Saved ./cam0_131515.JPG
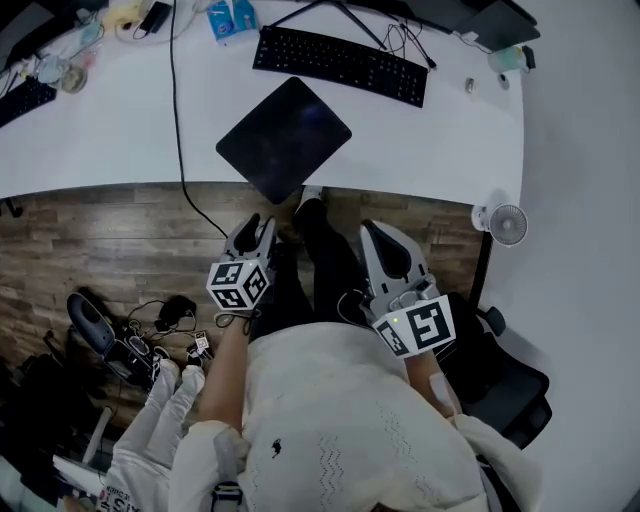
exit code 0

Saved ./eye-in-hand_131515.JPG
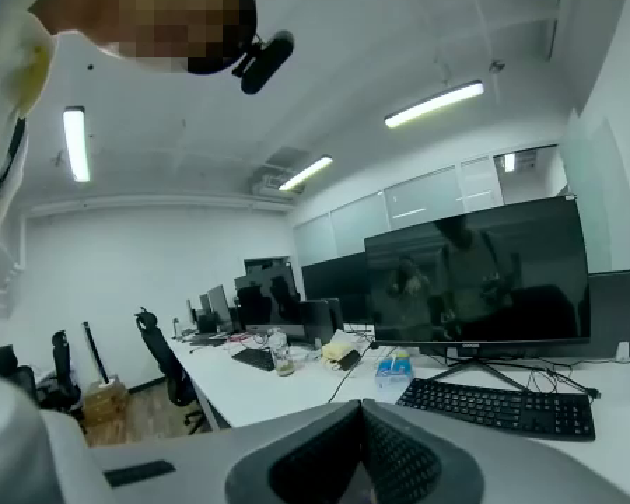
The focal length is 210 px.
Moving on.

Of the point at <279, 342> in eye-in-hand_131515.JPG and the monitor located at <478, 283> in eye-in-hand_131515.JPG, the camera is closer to the monitor located at <478, 283> in eye-in-hand_131515.JPG.
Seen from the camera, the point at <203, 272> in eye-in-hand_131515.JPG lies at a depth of 370 centimetres.
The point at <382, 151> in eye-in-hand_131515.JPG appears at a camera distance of 329 centimetres.
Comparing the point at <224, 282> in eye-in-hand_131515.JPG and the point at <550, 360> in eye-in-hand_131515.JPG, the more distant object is the point at <224, 282> in eye-in-hand_131515.JPG.
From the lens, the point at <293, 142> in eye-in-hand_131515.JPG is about 385 centimetres away.
